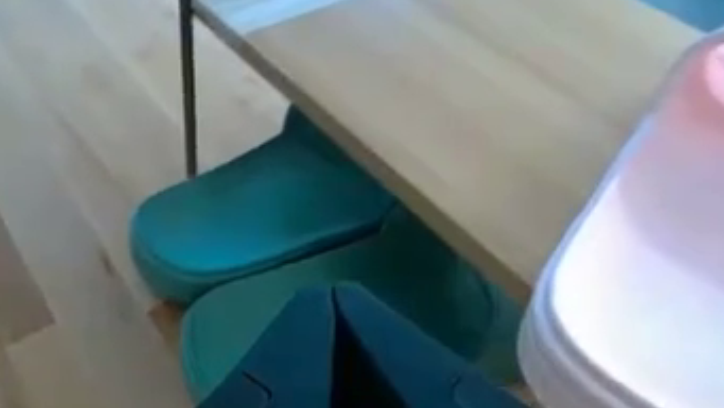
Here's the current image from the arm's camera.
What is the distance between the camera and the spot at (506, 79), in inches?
12.3

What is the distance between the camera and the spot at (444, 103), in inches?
11.6

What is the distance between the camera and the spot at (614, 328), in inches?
7.3

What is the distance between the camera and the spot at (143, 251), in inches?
14.6

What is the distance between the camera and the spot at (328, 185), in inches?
16.7

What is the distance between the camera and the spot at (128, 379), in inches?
13.5

